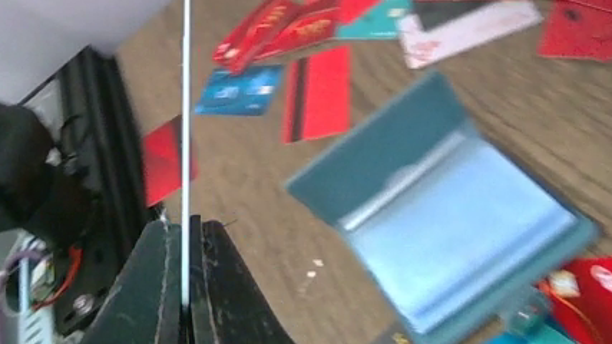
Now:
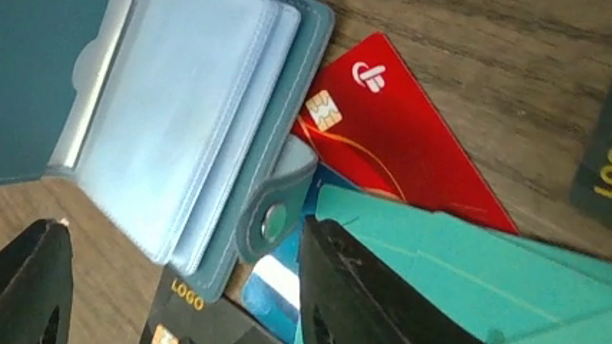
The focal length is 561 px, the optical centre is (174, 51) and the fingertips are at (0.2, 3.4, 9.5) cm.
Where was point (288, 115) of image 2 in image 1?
[538, 274]
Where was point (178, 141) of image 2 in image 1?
[449, 252]
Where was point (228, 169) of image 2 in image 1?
[481, 286]
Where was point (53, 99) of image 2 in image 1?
[364, 183]
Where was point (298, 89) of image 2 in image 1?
[552, 263]
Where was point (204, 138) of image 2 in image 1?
[472, 259]
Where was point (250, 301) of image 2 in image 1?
out of view
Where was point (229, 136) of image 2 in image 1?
[492, 268]
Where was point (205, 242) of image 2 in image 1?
[441, 321]
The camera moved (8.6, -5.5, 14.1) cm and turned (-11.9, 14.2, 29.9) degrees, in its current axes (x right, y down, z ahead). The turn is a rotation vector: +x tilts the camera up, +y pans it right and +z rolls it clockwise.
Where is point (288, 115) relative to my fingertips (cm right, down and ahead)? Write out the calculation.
In image 1: (538, 274)
Lens distortion: small
With the camera's turn undone = (538, 274) rotated by (11.9, -14.2, -29.9) degrees = (387, -11)
Shift in y = -11 − 115 = -126 px
Pixels from centre = -11 − 51 = -62 px
Depth = (focal length × move down − pixels from centre × move ahead) / shift = (561 × (-5.5) − (-62) × 14.1) / (-126) = (-3085.5 − (-874.2)) / (-126) = -2211.3 / (-126) = 17.6 cm
Right of the camera = (x − centre x) × depth / focal length = (288 − 174) × 17.6 / 561 = 3.6 cm
Down from the camera = (y − centre y) × depth / focal length = (115 − 51) × 17.6 / 561 = 2.0 cm
Offset = (right, down, depth) − fingertips = (3.6, 2.0, 17.6) − (0.2, 3.4, 9.5) = (3.4, -1.4, 8.1) cm
Between the fingers? no
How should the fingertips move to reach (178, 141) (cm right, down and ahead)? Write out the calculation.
In image 1: (449, 252)
Lens distortion: small
With the camera's turn undone = (449, 252) rotated by (11.9, -14.2, -29.9) degrees = (319, 11)
Shift in x = 319 − 178 = 141 px
Pixels from centre = 319 − 174 = 145 px
Depth = (focal length × move right − pixels from centre × move ahead) / shift = (561 × 8.6 − 145 × 14.1) / 141 = (4824.6 − 2044.5) / 141 = 2780.1 / 141 = 19.7 cm
Right of the camera = (x − centre x) × depth / focal length = (178 − 174) × 19.7 / 561 = 0.1 cm
Down from the camera = (y − centre y) × depth / focal length = (141 − 51) × 19.7 / 561 = 3.2 cm
Offset = (right, down, depth) − fingertips = (0.1, 3.2, 19.7) − (0.2, 3.4, 9.5) = (-0.1, -0.2, 10.2) cm
Between the fingers? no
